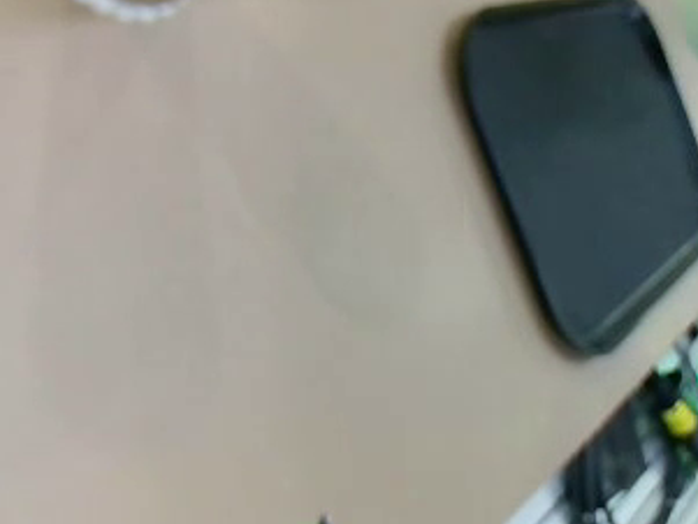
| the surface at (x=110, y=1) depth (from camera) | 38.9cm |
| the surface at (x=423, y=70) distance from lens | 58.6cm |
| distance camera to the surface at (x=316, y=56) | 50.7cm |
